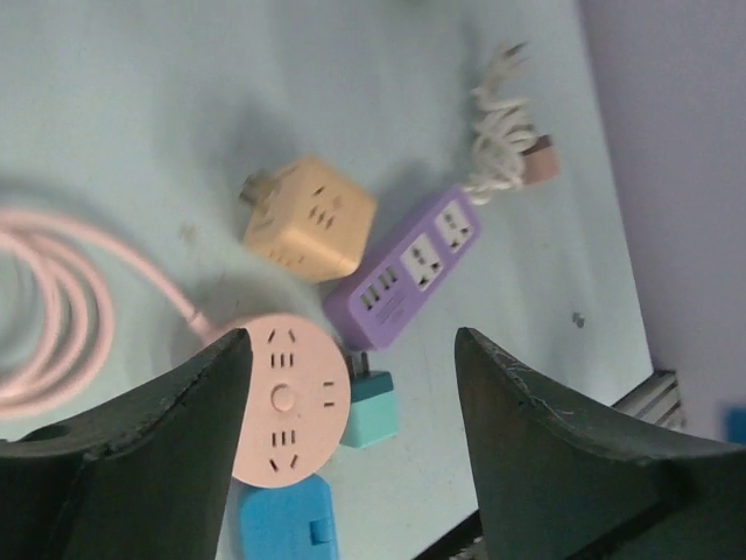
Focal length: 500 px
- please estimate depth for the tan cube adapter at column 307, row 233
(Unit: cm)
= 28.6
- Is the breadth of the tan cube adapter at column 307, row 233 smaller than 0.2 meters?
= Yes
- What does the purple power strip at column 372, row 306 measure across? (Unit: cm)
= 5.5
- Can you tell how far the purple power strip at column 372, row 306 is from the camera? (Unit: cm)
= 34.6
